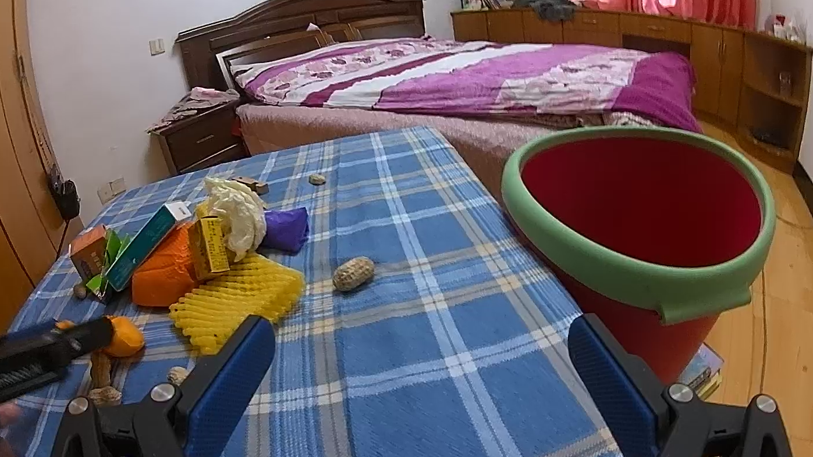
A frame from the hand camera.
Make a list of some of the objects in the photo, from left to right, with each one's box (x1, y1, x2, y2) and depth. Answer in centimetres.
1. teal box: [105, 201, 191, 291]; 21.4 cm
2. orange plastic packet: [132, 223, 199, 308]; 21.5 cm
3. yellow foam net: [170, 254, 305, 355]; 19.0 cm
4. small yellow box: [189, 216, 230, 281]; 21.5 cm
5. crumpled white plastic bag: [203, 178, 267, 261]; 23.6 cm
6. purple packet: [261, 207, 308, 254]; 26.9 cm
7. red trash bin: [502, 127, 776, 383]; 36.2 cm

